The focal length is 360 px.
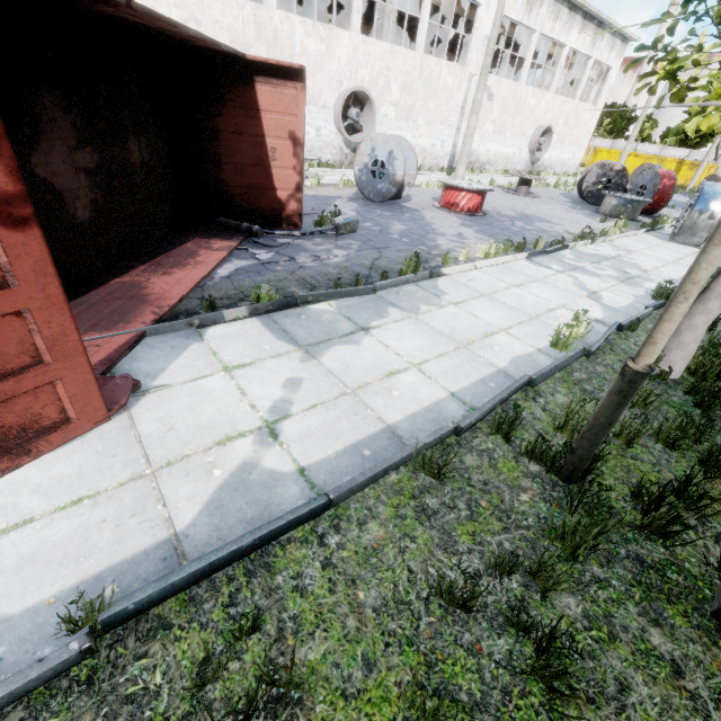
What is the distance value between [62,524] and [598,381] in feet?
18.9

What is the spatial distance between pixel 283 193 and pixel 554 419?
719 centimetres

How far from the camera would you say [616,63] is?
29.1 m

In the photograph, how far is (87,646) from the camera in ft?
6.05

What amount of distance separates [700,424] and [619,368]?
1.34 meters

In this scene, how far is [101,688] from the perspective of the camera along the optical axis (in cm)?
182

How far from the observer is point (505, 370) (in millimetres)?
4738

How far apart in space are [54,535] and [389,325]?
422cm

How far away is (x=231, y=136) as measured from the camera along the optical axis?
718 cm

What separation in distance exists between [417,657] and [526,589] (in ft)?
2.98

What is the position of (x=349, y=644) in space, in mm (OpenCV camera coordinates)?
(-62, 1651, 2092)

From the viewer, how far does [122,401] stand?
10.5 ft

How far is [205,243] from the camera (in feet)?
22.7

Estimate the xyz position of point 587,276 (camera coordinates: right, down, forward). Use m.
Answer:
(5.40, -2.00, 8.58)

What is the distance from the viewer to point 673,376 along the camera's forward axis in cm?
507

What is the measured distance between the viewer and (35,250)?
2.24 metres

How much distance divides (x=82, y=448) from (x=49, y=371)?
2.51 ft

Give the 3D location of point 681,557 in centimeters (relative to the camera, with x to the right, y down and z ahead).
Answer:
(250, 153, 281)

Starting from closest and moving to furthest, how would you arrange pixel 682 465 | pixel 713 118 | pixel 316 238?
pixel 682 465 → pixel 713 118 → pixel 316 238

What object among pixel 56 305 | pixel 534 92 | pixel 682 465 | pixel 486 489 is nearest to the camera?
pixel 56 305

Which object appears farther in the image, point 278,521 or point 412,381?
point 412,381

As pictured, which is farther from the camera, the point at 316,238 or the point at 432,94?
the point at 432,94
